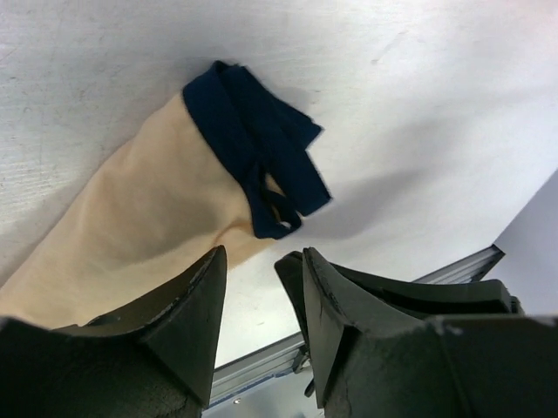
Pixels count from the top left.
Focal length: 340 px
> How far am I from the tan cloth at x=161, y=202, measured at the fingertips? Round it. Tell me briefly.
The tan cloth is 5 centimetres away.
